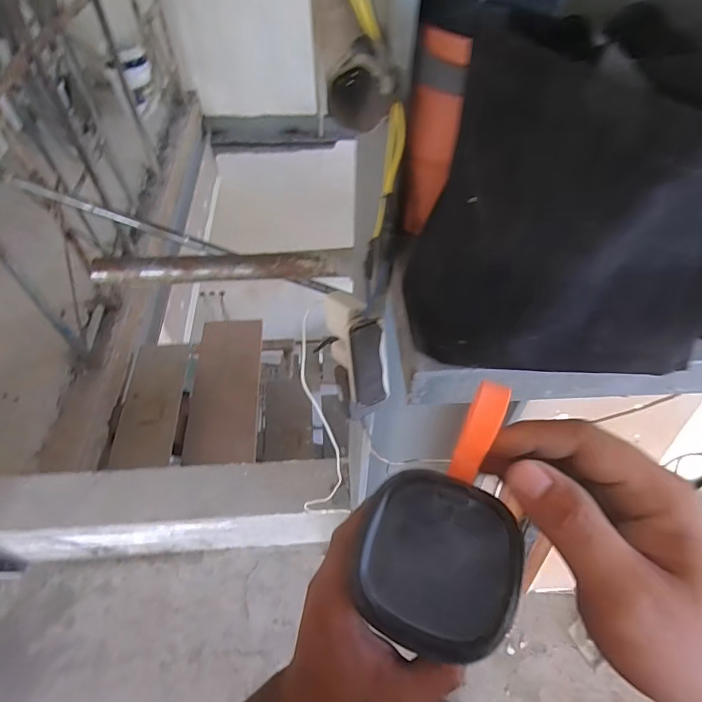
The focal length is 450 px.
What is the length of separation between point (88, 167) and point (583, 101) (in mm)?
2522

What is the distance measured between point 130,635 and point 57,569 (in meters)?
0.34

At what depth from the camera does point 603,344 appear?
319mm

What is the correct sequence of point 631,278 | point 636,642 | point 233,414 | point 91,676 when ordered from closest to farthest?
1. point 636,642
2. point 631,278
3. point 91,676
4. point 233,414

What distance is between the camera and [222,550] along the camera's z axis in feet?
4.66

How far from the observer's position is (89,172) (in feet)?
7.18

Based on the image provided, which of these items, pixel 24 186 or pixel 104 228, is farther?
pixel 104 228

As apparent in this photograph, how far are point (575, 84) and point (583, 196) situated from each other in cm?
4.9

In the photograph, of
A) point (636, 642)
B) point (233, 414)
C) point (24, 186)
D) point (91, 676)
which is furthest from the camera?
point (233, 414)

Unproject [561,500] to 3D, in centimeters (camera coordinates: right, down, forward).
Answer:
(9.1, 6.5, 19.4)

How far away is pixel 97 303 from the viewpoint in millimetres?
2081

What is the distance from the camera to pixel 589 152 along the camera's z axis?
0.21m

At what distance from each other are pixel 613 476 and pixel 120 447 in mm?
1992

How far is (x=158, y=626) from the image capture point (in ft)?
4.27

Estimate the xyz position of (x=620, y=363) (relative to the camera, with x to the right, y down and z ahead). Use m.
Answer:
(0.201, 0.009, 0.335)

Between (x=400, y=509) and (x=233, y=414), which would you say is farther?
(x=233, y=414)

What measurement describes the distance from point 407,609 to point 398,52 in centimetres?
34.6

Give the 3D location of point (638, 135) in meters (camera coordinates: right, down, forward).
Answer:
(0.125, -0.093, 0.195)

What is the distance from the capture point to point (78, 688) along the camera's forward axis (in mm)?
1207

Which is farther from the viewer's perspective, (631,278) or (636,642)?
(631,278)

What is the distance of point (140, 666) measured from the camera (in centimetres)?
125.2

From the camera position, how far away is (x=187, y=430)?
2022 millimetres

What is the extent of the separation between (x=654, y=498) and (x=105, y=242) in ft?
8.54
